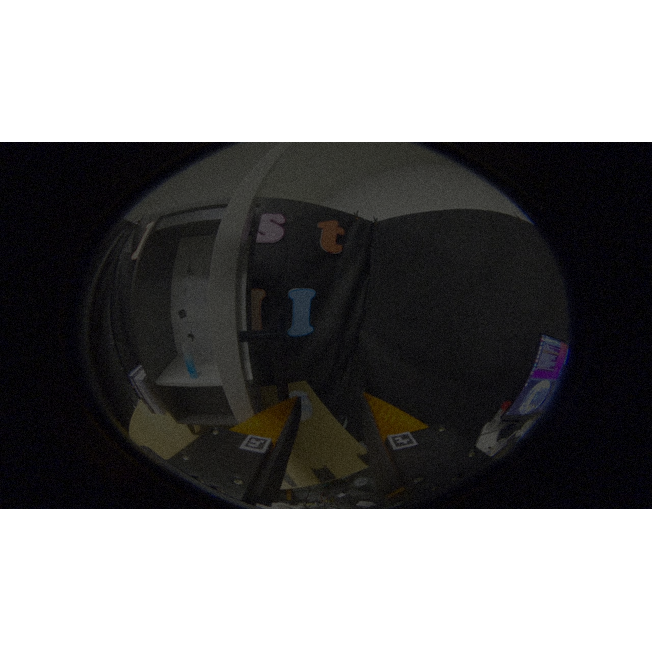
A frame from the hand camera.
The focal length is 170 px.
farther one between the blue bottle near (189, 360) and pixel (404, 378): pixel (404, 378)
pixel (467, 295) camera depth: 47 cm
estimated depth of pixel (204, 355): 57 cm
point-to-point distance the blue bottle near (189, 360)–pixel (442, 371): 97 cm
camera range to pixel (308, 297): 90 cm
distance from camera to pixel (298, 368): 101 cm
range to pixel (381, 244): 77 cm
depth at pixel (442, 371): 59 cm
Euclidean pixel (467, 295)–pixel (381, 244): 55 cm
